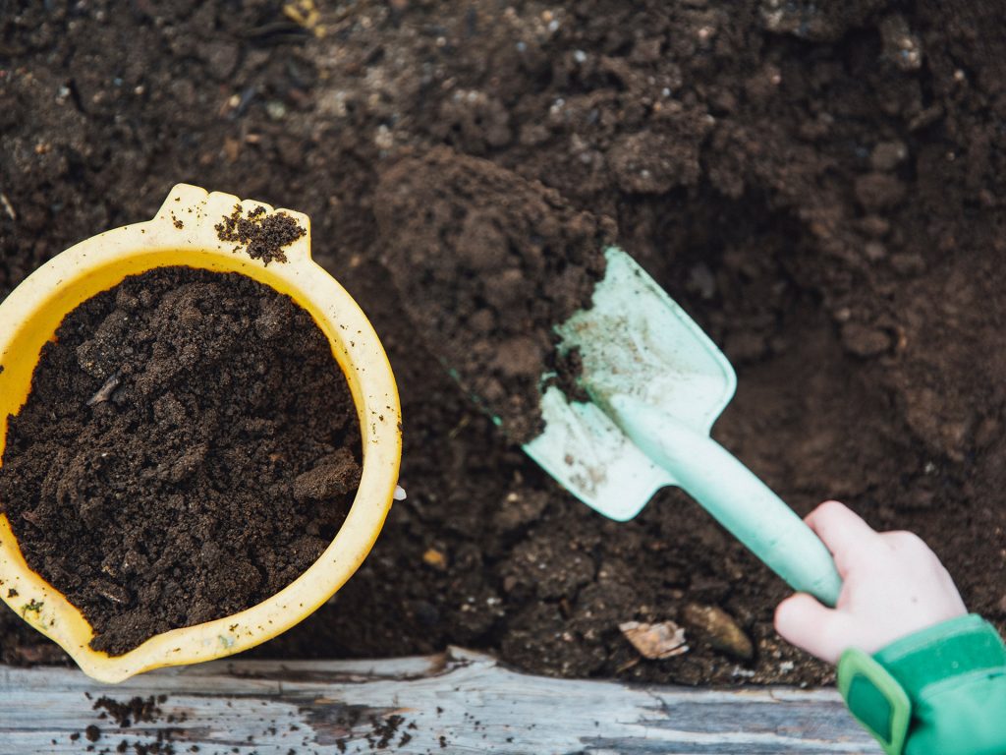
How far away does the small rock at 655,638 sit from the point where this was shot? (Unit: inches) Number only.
15.9

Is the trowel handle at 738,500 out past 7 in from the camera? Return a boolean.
true

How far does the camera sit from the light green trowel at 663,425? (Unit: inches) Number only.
15.6

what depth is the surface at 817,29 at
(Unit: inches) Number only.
16.4

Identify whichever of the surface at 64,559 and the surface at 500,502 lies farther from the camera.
surface at 500,502

